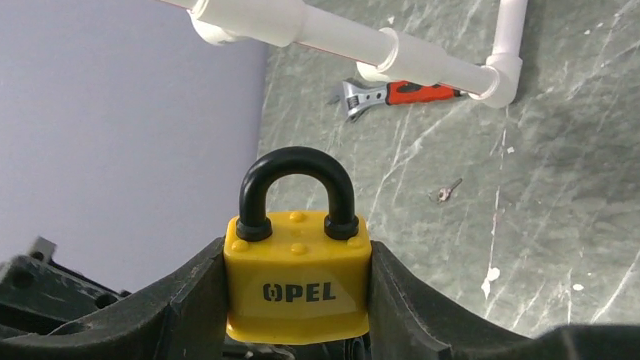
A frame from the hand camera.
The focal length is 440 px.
The padlock measures 0.043 m across.
